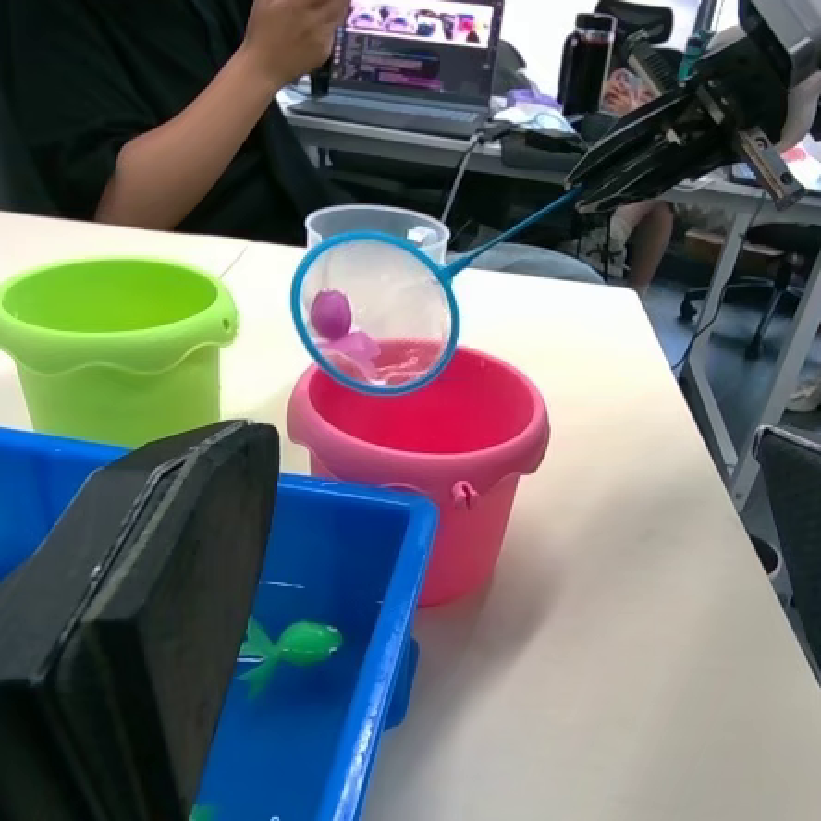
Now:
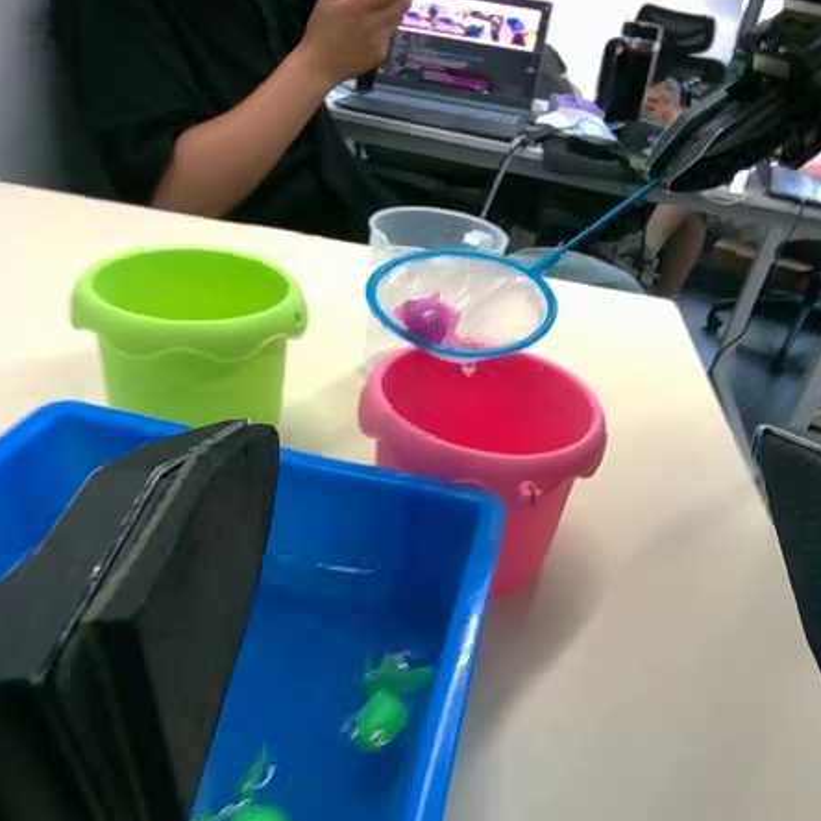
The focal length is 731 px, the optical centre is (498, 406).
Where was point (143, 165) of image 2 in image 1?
[84, 180]
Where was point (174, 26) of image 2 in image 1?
[111, 35]
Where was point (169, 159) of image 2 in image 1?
[111, 173]
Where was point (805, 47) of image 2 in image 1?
moved
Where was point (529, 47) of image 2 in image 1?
[484, 43]
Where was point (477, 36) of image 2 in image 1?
[430, 34]
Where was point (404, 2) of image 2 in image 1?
out of view
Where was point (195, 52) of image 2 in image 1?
[134, 61]
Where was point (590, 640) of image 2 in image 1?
[545, 644]
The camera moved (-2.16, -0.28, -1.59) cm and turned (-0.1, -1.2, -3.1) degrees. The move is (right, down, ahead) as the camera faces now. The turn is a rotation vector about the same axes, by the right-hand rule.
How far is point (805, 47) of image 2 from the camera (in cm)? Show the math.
In image 1: it moved, so can't triangulate
Depth by eye ~ 32.6 cm
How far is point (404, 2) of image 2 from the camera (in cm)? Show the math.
In image 1: out of view, so can't triangulate
Depth by eye ~ 84.7 cm
